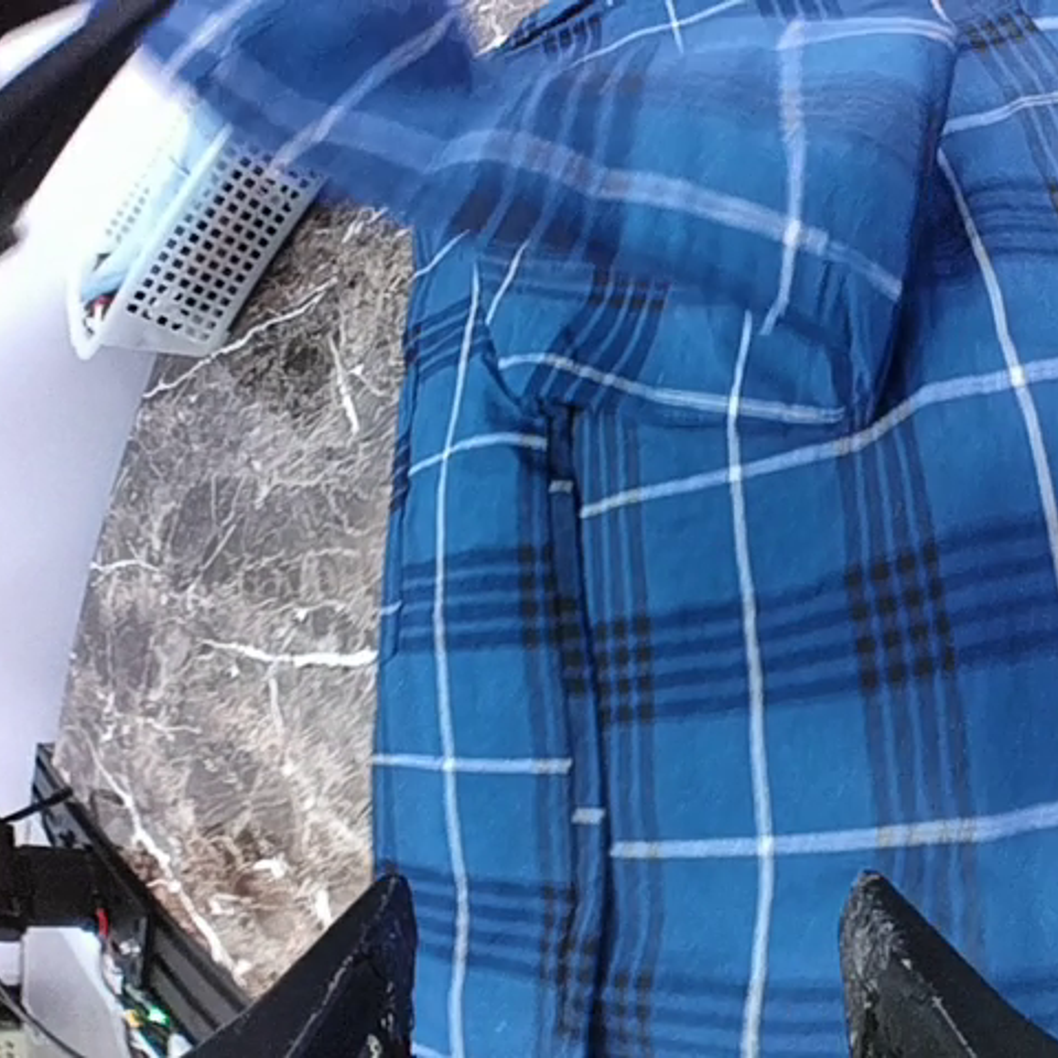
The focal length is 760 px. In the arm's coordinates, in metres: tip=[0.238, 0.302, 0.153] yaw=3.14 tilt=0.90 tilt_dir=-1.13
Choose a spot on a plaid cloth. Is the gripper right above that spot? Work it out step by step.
Plaid cloth: at (873, 452)
Where the gripper would land: (849, 835)
Error right in the image ≈ 0.019 m
Error up in the image ≈ 0.117 m
Image right, in the arm's axes = (cos(yaw), sin(yaw)) = (cos(3.14), sin(3.14)) = (-1.000, 0.002)
Image up, in the arm's axes = (-sin(yaw), cos(yaw)) = (-0.002, -1.000)
Move = error right × image right + error up × image up = 0.019 × (-1.000, 0.002) + 0.117 × (-0.002, -1.000) = (-0.019, -0.117) m
New position = tip + move = (0.238, 0.302) + (-0.019, -0.117) = (0.219, 0.185) m
Length of the move = √((-0.019)² + (-0.117)²) = 0.119 m
Lined up (within 0.02 m)? 0.119 ≥ 0.02, so no
